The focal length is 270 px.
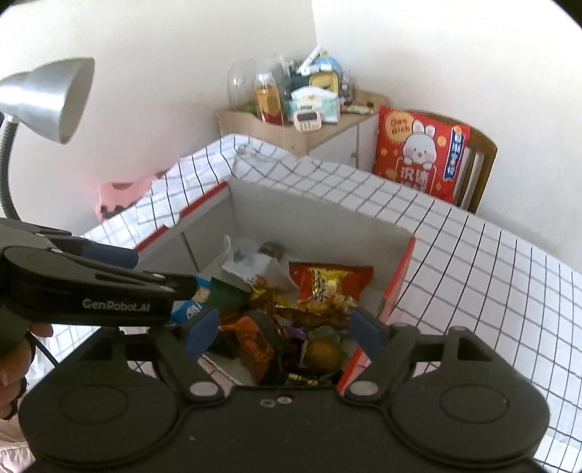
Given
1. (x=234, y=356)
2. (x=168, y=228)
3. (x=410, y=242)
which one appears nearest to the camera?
(x=410, y=242)

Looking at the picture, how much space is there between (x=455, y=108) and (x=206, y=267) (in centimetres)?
100.7

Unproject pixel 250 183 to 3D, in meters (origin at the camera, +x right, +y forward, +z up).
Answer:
(-0.049, 0.366, 0.090)

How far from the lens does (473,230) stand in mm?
401

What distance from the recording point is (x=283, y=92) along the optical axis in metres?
0.754

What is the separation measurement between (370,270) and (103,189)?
639mm

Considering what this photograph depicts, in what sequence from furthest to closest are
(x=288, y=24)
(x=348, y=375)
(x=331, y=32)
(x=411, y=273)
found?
(x=331, y=32) > (x=288, y=24) > (x=411, y=273) > (x=348, y=375)

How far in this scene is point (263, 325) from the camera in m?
0.258

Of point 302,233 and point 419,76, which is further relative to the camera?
point 419,76

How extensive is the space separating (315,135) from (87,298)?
27.71 inches

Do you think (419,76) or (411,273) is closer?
(411,273)

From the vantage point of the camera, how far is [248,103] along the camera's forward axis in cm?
71.5

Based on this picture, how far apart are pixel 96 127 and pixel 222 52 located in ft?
1.448

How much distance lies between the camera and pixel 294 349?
26.5 cm

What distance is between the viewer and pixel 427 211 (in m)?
0.451

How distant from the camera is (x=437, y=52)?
675 mm

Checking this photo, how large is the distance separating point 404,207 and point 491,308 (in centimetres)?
24.6

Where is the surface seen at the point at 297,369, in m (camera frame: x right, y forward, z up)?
(0.010, 0.242, -0.116)

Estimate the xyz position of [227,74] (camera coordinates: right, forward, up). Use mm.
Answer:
(-186, 716, 551)

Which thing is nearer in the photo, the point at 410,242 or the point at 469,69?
the point at 410,242

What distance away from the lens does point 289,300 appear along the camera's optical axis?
0.338m

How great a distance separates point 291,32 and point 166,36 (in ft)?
1.733

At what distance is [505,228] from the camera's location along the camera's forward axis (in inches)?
34.37
